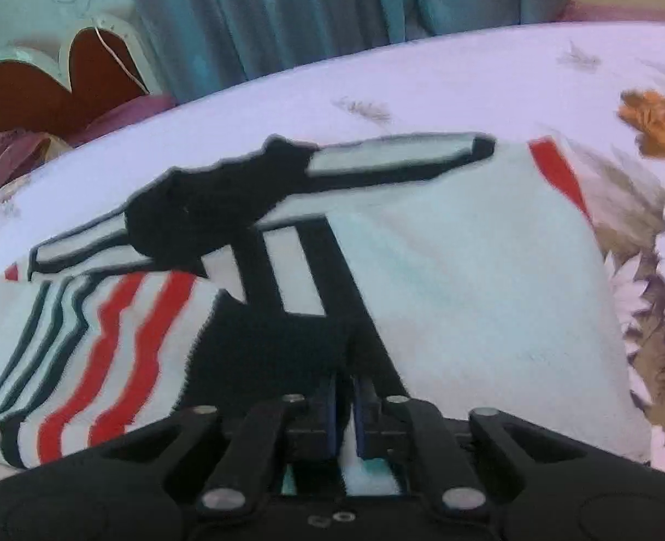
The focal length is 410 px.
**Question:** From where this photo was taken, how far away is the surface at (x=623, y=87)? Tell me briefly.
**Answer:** Depth: 10.4 inches.

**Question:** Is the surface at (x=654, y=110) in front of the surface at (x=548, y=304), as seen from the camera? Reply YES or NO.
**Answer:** NO

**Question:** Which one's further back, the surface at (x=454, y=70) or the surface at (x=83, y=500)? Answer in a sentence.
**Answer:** The surface at (x=454, y=70), it's more distant.

